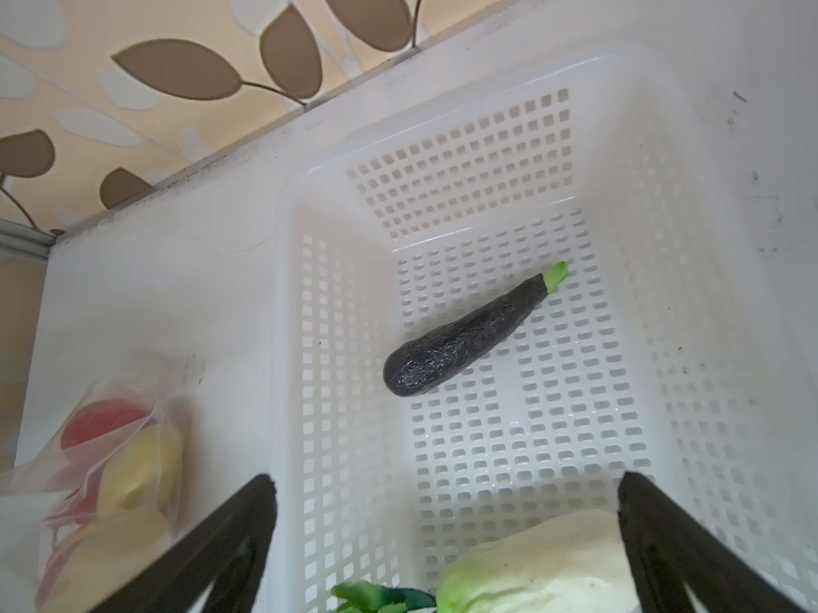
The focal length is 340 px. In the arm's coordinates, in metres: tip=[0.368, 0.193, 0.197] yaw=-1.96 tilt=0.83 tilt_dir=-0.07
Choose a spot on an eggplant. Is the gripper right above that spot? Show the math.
Eggplant: pixel (431, 358)
Going straight down, the gripper lands at: (522, 444)
Offset right in the image: about -0.058 m
Offset up in the image: about 0.056 m
Image right, in the arm's axes = (cos(yaw), sin(yaw)) = (cos(-1.96), sin(-1.96)) = (-0.379, -0.925)
Image up, in the arm's axes = (-sin(yaw), cos(yaw)) = (0.925, -0.379)
Move = offset right * image right + offset up * image up = -0.058 * (-0.379, -0.925) + 0.056 * (0.925, -0.379) = (0.074, 0.032) m
Goal = tip + move = (0.368, 0.193) + (0.074, 0.032) = (0.442, 0.225) m
Distance to move = sqrt(0.074^2 + 0.032^2) = 0.081 m
Lined up (within 0.02 m)? 0.081 >= 0.02, so no
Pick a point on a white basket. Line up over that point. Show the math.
White basket: pixel (649, 375)
Going straight down, the gripper lands at: (522, 444)
Offset right in the image: about 0.090 m
Offset up in the image: about 0.043 m
Image right, in the arm's axes = (cos(yaw), sin(yaw)) = (cos(-1.96), sin(-1.96)) = (-0.379, -0.925)
Image up, in the arm's axes = (-sin(yaw), cos(yaw)) = (0.925, -0.379)
Move = offset right * image right + offset up * image up = 0.090 * (-0.379, -0.925) + 0.043 * (0.925, -0.379) = (0.006, -0.100) m
Goal = tip + move = (0.368, 0.193) + (0.006, -0.100) = (0.374, 0.093) m
Distance to move = sqrt(0.006^2 + (-0.100)^2) = 0.100 m
Lined up already (within 0.02 m)? 0.100 >= 0.02, so no
